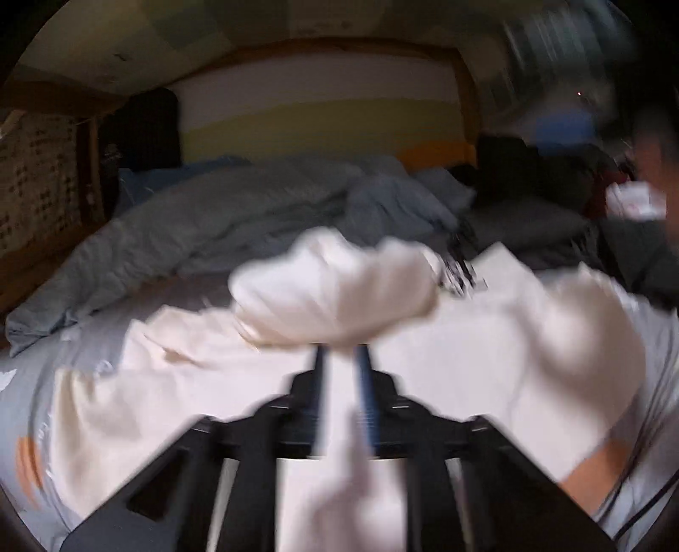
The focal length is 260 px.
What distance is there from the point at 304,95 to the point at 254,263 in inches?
34.62

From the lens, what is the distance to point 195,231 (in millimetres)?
645

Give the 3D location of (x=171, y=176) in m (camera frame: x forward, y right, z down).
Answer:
(0.907, -0.730, -0.473)

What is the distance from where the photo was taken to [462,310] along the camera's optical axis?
25.5cm

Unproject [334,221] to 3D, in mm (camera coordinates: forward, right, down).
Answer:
(807, -11, -196)

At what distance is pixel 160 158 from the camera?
0.901 m

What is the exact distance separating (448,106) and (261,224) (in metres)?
1.180

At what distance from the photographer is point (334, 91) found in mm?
973

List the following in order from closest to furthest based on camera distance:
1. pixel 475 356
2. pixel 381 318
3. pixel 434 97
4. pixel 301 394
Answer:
pixel 301 394
pixel 475 356
pixel 381 318
pixel 434 97

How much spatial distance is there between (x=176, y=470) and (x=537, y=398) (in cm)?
23.9

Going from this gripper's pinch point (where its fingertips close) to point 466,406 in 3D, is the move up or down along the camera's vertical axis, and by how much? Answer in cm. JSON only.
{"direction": "down", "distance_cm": 5.7}

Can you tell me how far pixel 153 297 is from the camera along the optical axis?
498mm

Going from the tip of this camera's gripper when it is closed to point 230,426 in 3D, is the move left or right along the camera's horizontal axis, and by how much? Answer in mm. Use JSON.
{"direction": "left", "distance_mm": 35}

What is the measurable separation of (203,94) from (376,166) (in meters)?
0.886

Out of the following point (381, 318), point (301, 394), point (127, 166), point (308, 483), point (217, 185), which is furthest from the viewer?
point (127, 166)

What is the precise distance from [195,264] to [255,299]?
531 millimetres

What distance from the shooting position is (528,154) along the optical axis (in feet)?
1.870

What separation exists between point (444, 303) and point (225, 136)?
1.155m

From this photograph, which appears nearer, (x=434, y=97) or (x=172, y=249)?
(x=172, y=249)

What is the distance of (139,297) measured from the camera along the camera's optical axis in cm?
51.1

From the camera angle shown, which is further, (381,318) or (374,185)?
(374,185)

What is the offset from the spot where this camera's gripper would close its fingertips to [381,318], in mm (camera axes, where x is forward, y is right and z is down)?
(114, 42, -2)

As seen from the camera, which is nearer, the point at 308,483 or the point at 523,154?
the point at 308,483

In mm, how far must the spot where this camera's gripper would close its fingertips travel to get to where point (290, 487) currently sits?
104

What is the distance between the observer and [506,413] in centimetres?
14.9

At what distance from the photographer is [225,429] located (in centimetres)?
7.1

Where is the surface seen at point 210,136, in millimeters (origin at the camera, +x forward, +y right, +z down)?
(949, -579, -672)
